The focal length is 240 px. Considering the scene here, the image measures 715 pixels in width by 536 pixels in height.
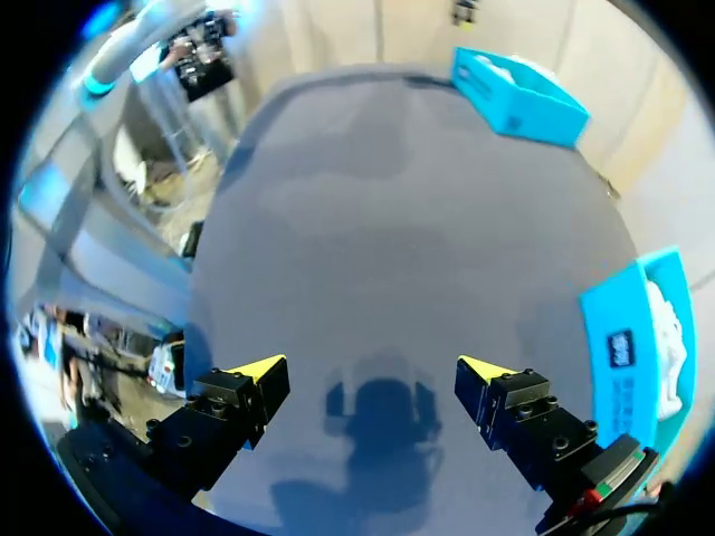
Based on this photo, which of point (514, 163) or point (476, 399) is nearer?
point (476, 399)

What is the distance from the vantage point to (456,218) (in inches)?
13.25

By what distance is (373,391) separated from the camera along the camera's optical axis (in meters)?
0.254

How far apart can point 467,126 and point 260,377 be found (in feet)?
1.933

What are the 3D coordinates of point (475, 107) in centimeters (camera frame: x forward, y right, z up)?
(47.9, 28.1, 45.8)

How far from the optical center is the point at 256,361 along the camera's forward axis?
27.2cm

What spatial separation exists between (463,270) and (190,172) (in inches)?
100.39

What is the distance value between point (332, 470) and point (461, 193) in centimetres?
45.1

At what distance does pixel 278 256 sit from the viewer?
1.076 feet

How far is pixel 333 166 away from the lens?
0.393m

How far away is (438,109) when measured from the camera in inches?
18.44

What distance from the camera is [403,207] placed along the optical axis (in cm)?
34.9

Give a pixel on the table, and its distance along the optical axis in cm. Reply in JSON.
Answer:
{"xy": [391, 223], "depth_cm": 33.7}

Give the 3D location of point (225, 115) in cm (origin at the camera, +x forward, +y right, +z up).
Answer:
(109.9, -101.6, 109.7)

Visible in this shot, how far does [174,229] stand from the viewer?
1.382 metres

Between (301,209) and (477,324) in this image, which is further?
(301,209)

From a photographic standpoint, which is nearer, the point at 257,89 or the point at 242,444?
the point at 242,444

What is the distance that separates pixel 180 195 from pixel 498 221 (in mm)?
2401
